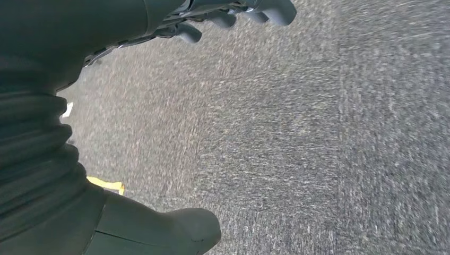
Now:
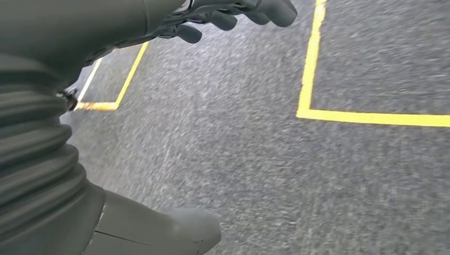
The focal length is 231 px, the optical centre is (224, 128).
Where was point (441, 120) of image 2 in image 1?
out of view
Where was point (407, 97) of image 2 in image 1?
out of view
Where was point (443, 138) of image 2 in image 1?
out of view
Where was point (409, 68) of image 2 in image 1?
out of view
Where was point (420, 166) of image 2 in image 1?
out of view
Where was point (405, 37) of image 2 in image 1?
out of view
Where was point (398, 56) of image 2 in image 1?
out of view
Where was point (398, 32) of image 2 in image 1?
out of view
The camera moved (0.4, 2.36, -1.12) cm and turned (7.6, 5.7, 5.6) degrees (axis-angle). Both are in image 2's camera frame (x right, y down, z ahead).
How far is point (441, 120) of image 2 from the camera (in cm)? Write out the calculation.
Same point in image 1: out of view, so can't triangulate
Estimated depth ≈ 15.6 cm
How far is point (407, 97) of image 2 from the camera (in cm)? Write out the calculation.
Same point in image 1: out of view, so can't triangulate
Estimated depth ≈ 17.0 cm
